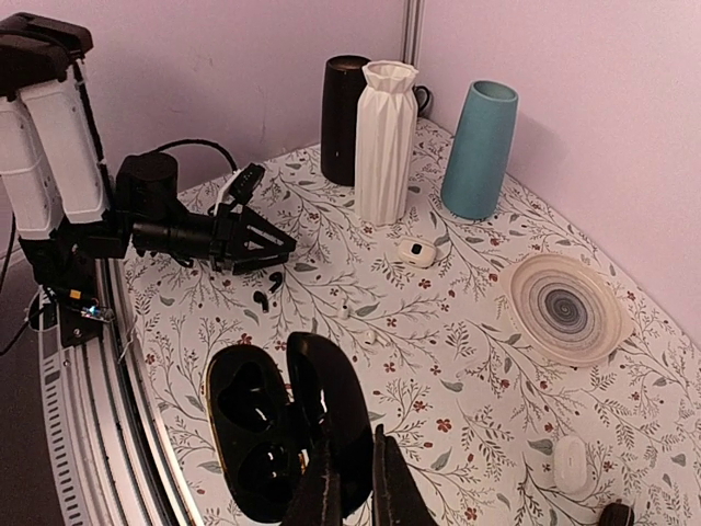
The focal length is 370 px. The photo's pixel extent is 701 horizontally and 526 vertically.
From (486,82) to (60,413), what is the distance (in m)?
0.739

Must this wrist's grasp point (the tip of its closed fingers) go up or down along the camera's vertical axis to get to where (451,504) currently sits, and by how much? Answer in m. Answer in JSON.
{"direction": "down", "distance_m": 0.196}

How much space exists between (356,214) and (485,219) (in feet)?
0.709

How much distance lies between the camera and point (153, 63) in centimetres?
51.7

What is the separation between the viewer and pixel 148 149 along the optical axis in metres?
0.616

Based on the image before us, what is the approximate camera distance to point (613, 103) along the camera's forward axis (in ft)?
1.430

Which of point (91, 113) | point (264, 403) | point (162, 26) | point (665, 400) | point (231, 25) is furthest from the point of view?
point (231, 25)

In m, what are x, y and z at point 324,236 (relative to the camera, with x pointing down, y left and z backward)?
(-0.037, 0.041, -0.564)

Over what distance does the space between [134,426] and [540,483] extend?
1.524 feet

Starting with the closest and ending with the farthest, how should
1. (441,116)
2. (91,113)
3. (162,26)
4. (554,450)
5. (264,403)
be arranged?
1. (264,403)
2. (91,113)
3. (554,450)
4. (162,26)
5. (441,116)

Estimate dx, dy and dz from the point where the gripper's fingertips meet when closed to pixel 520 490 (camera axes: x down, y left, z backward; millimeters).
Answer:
(193, -179, -226)

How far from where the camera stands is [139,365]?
40.9 cm

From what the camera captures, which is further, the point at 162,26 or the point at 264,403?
the point at 162,26

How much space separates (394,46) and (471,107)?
0.400m

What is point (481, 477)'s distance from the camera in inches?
13.15

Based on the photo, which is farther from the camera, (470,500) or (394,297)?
(394,297)

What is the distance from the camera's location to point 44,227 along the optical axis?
1.110 feet

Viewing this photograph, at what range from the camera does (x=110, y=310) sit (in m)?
0.452

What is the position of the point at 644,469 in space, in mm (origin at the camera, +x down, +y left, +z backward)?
(258, -361, -312)

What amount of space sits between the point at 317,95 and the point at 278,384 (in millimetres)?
753

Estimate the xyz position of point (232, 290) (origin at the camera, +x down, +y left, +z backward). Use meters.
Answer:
(0.041, 0.163, -0.492)

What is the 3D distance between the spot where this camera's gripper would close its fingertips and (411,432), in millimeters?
313

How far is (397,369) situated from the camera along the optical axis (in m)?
0.422

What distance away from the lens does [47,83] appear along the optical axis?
228 millimetres

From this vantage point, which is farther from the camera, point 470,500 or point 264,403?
point 470,500

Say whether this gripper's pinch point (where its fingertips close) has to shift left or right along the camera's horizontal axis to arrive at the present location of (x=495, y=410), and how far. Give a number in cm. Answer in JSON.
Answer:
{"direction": "right", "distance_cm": 16.3}

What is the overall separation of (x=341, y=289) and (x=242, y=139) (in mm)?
419
